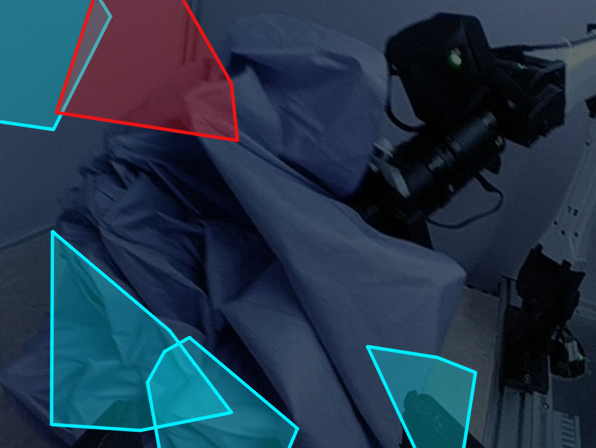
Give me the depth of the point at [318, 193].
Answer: About 20.6 cm
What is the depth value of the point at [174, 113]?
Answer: About 21.9 cm
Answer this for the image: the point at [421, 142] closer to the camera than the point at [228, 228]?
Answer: No
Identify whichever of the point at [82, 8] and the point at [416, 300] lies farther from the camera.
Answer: The point at [82, 8]
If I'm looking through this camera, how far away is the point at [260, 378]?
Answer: About 19.1 cm
